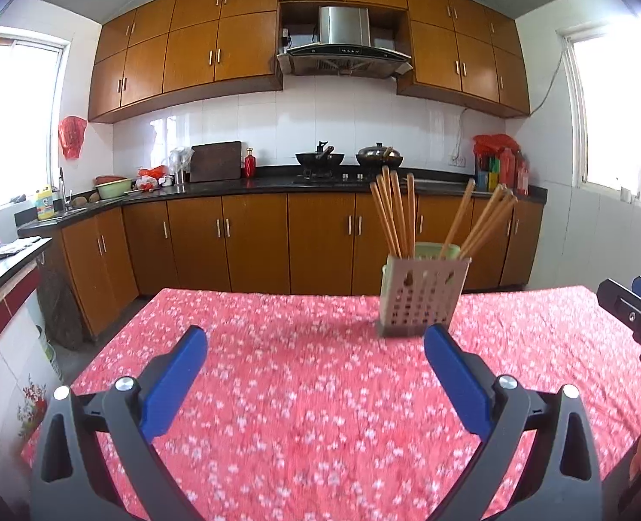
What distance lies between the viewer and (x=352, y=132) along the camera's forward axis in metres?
1.788

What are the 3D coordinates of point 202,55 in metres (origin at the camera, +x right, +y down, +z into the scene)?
(-0.771, -1.340, 1.211)

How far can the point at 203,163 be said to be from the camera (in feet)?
5.758

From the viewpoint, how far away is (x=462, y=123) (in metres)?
1.759

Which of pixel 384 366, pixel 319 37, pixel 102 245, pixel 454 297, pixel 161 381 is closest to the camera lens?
pixel 161 381

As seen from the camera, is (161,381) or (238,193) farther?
(238,193)

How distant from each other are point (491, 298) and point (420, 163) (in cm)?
166.2

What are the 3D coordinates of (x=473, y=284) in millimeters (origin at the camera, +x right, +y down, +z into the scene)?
(1097, 174, 1667)

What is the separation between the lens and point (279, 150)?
1819mm

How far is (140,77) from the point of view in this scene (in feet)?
3.958

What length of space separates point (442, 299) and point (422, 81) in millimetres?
1630

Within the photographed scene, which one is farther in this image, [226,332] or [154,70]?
[154,70]

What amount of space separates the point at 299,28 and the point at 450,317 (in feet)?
7.201

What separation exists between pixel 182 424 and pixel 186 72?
1899 millimetres

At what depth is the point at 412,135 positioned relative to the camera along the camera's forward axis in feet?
5.917

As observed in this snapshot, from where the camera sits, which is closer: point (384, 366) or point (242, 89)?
point (384, 366)

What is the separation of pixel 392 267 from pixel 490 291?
183.8cm

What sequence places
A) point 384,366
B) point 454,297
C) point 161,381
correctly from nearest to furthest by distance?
point 161,381, point 384,366, point 454,297

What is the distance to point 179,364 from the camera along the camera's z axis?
83 mm

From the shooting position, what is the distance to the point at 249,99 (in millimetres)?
1668

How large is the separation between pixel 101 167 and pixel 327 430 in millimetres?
2528

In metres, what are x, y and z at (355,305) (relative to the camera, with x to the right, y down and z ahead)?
(0.068, 0.086, 0.501)

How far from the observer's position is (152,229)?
4.669 feet
